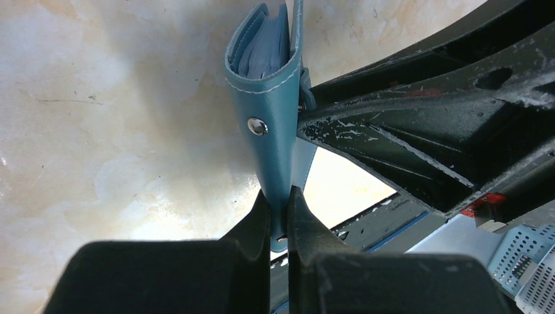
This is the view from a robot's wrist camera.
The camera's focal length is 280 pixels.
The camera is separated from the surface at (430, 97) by 0.095 m.
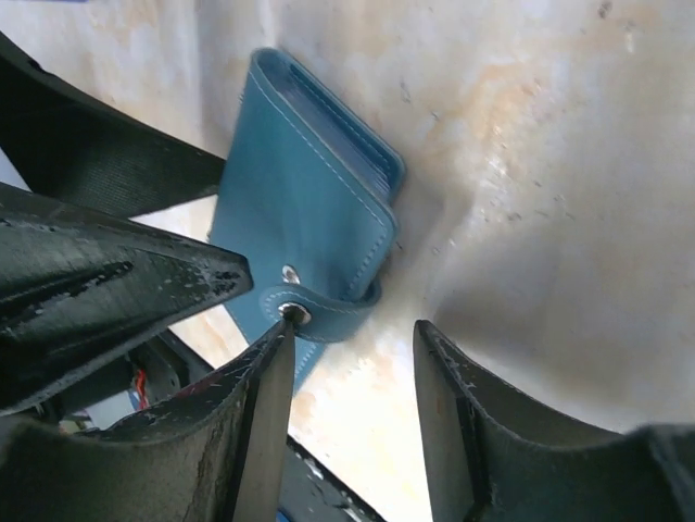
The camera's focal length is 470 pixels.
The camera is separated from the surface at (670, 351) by 0.100 m.
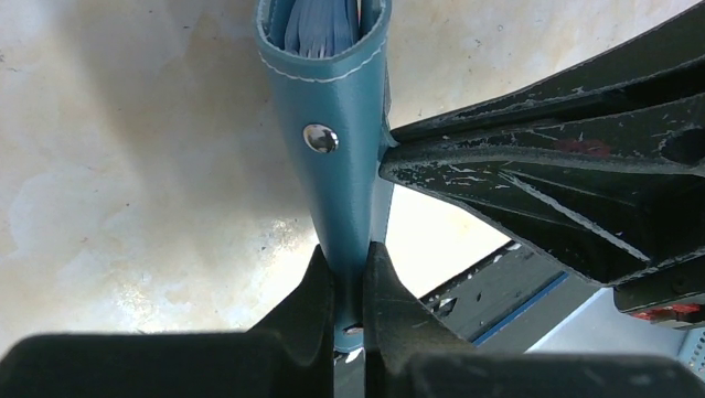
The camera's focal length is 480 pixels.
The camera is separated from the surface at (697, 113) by 0.096 m.
